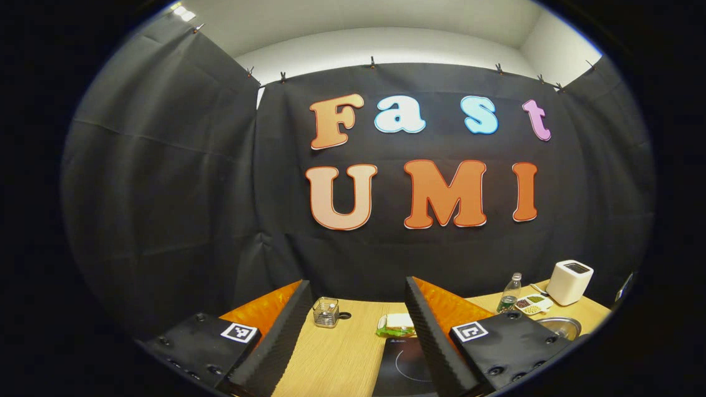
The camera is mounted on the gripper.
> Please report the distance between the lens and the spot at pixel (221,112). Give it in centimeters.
64cm.
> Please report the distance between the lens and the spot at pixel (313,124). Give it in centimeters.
85cm.
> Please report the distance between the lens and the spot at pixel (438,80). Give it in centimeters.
73cm.
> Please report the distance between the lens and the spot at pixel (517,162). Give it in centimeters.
65cm.
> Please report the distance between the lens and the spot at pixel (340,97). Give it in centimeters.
84cm.
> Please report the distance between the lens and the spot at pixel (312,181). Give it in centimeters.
83cm.
